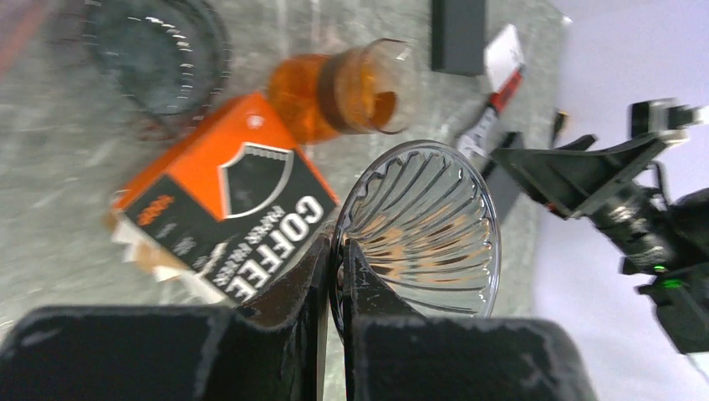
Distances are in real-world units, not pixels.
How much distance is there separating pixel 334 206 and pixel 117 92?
20.1 centimetres

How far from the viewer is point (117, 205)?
24.6cm

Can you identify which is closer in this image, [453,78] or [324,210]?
[324,210]

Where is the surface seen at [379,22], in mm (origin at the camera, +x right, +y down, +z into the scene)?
(30, -215, 428)

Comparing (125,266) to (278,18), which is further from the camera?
(278,18)

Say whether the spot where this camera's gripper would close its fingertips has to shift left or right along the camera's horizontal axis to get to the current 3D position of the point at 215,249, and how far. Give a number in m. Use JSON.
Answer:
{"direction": "left", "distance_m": 0.101}

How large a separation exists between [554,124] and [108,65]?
805 mm

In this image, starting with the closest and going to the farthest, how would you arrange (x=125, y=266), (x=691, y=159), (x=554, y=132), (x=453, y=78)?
(x=125, y=266)
(x=453, y=78)
(x=691, y=159)
(x=554, y=132)

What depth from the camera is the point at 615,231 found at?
0.370 metres

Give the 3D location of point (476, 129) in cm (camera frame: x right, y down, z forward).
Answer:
(19.2, -11.4, 56.4)

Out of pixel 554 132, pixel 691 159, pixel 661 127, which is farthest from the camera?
pixel 554 132

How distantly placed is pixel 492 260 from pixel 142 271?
0.906ft

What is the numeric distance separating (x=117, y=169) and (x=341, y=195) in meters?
0.224

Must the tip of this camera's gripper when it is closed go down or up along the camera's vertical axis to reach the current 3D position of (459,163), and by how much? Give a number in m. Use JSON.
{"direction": "up", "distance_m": 0.037}

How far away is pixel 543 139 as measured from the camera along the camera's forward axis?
0.747 meters

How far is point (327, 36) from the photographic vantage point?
385 mm

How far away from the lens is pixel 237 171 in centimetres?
28.3

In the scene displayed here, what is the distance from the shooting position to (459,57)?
49.2 cm

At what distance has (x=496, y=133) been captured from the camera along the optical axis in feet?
2.044

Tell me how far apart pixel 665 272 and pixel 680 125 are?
0.148 m

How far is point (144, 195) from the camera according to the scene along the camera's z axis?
248mm

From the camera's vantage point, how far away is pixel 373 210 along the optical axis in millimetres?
159

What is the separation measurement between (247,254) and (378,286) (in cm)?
22.8

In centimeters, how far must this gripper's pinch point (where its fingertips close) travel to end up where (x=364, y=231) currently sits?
1.6

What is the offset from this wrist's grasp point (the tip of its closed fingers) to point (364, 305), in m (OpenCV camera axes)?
(0.009, 0.005, -0.069)

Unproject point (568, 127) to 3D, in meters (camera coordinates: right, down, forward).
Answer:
(0.476, -0.167, 0.792)

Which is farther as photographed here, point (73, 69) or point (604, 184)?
point (604, 184)
